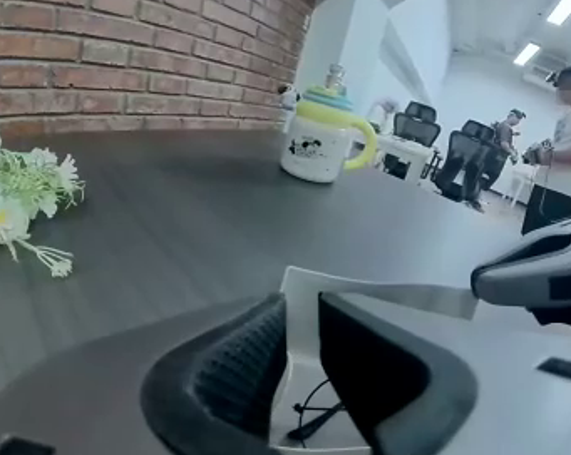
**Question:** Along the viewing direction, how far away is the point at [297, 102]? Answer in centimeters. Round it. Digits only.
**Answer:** 42

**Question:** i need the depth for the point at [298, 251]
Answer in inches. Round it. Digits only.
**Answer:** 10

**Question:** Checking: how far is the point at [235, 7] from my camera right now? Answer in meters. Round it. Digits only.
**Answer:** 0.58

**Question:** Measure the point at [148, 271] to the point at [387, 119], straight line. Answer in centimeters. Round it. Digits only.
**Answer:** 219

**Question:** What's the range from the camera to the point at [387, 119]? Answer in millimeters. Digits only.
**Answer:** 1908

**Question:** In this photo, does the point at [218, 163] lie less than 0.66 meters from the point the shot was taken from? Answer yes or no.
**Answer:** yes

